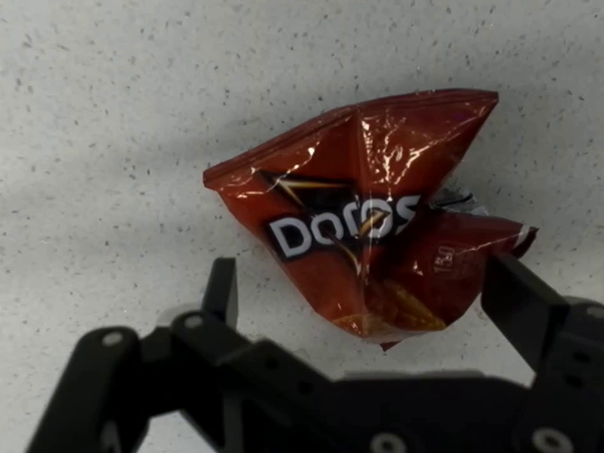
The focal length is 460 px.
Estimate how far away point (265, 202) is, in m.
0.19
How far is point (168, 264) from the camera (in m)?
0.24
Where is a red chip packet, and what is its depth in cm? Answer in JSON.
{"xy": [329, 190], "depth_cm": 18.6}
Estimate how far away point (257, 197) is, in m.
0.19
